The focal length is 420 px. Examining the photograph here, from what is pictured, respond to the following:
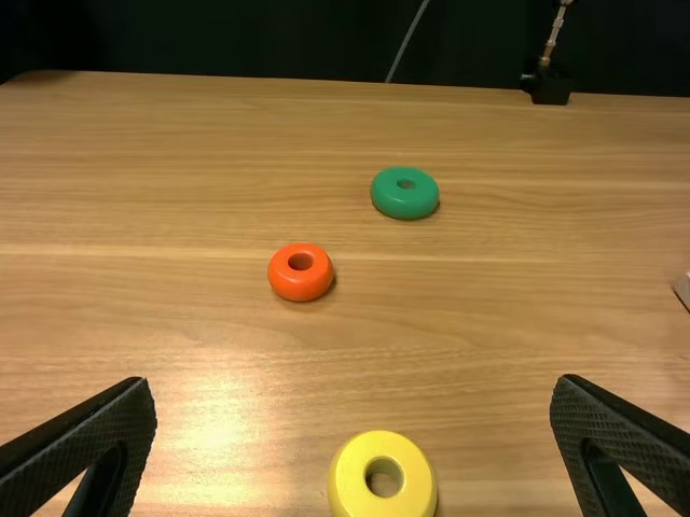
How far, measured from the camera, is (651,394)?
0.239 m

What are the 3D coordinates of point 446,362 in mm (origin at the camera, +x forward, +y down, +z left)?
(248, 63, -58)

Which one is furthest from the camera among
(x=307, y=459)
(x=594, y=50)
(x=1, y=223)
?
(x=594, y=50)

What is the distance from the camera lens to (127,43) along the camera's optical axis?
55.3 cm

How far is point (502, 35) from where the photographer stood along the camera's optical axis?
56.3cm

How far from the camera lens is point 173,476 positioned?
19.4cm

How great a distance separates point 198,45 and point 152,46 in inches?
2.44

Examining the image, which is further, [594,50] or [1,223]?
[594,50]

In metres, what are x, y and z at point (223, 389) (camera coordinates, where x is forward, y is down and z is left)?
(0.228, 0.072, 0.068)

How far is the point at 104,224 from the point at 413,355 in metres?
0.255

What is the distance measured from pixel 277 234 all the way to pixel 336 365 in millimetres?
126

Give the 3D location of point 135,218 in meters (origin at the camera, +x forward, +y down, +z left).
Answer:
(0.333, -0.030, 0.169)

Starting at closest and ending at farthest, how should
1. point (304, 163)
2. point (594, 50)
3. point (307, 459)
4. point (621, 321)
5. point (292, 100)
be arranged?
point (307, 459) → point (621, 321) → point (304, 163) → point (292, 100) → point (594, 50)

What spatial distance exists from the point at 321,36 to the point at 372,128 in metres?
0.183

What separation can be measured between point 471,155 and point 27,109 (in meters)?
0.490

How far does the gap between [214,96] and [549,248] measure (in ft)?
1.371

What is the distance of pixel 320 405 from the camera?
224mm

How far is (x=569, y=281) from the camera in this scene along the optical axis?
0.305 m

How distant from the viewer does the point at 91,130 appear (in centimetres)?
43.7

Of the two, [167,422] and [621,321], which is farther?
[621,321]

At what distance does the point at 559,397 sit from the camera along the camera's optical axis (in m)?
0.079

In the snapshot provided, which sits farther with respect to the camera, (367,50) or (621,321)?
(367,50)

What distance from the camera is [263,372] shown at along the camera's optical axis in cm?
23.7
